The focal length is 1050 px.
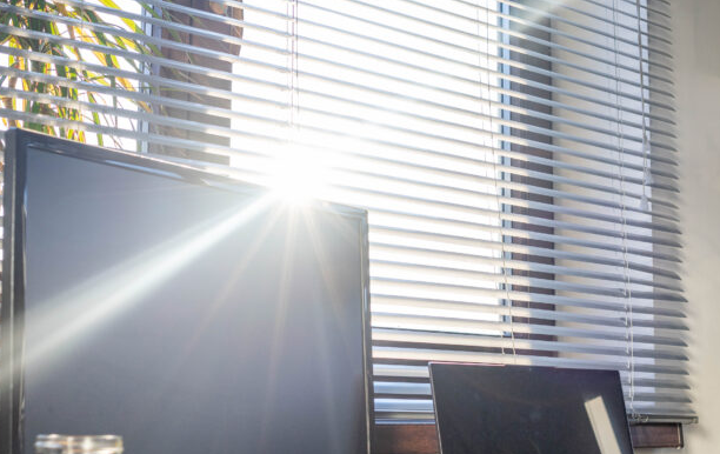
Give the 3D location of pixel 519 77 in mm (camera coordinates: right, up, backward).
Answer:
(325, 305, -2122)

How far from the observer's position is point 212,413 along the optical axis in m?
1.22

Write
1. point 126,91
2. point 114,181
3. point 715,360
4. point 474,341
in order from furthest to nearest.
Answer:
point 715,360
point 474,341
point 126,91
point 114,181

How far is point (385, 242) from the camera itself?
180cm

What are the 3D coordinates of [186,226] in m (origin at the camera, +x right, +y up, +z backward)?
(-0.20, 0.00, -1.25)

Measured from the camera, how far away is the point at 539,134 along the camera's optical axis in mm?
2149

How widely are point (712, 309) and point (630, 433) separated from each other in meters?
0.53

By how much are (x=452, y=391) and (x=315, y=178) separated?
16.6 inches

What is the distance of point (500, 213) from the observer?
191 cm

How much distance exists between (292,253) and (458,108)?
24.9 inches

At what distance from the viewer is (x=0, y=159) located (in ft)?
4.55

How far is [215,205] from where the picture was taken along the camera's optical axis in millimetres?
1284

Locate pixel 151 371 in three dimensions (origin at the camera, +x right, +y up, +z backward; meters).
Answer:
(-0.23, -0.16, -1.18)

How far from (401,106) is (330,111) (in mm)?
224

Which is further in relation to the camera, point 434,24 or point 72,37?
point 434,24

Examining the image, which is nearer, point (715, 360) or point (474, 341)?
point (474, 341)

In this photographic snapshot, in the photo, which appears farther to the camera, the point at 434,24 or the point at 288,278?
the point at 434,24

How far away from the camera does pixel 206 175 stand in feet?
4.22

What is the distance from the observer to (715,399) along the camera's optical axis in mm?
2190

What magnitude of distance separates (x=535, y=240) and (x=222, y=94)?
757 millimetres

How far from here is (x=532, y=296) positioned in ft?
6.22

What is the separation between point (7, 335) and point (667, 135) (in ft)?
5.10

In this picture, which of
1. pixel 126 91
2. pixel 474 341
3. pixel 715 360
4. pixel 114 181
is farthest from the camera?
pixel 715 360
